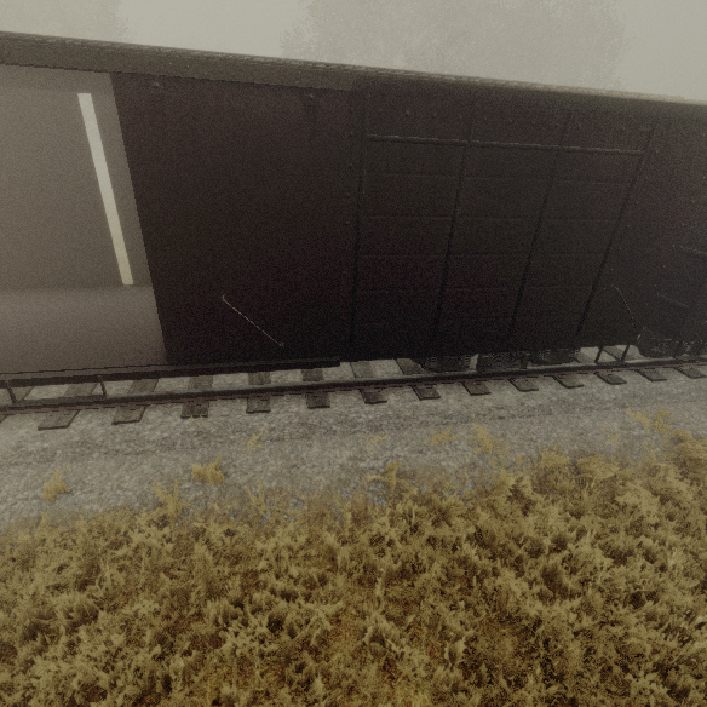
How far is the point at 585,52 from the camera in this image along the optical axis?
84.6ft

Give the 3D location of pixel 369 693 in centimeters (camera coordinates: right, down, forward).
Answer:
(15, 325, 374)

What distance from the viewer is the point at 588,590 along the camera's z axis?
4.52 metres

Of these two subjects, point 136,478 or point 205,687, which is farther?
point 136,478

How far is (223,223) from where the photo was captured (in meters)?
4.65

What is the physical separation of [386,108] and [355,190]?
0.95 m

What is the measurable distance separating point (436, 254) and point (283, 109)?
2.64 metres

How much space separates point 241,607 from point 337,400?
11.3 ft

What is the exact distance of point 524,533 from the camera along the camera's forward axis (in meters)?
5.22

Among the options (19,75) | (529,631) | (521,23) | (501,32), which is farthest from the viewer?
(501,32)

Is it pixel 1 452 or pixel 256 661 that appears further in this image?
pixel 1 452

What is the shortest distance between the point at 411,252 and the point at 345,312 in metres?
1.25

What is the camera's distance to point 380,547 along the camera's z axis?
4.97 m

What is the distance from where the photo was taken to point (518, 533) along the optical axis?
5.16m

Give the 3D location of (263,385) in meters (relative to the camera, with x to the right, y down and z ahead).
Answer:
(-1.62, 0.57, 6.92)

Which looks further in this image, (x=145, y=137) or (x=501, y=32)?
(x=501, y=32)

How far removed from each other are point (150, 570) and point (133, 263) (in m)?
5.78

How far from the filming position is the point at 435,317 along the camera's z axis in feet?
19.6

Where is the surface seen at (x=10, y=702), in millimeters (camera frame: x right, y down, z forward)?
(-2955, 3003, 3331)

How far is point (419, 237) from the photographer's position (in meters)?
5.30

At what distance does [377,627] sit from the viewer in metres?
4.27

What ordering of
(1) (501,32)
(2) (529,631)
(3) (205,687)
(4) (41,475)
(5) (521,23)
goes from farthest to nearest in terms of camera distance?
1. (1) (501,32)
2. (5) (521,23)
3. (4) (41,475)
4. (2) (529,631)
5. (3) (205,687)

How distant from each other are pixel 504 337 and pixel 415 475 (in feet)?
8.78
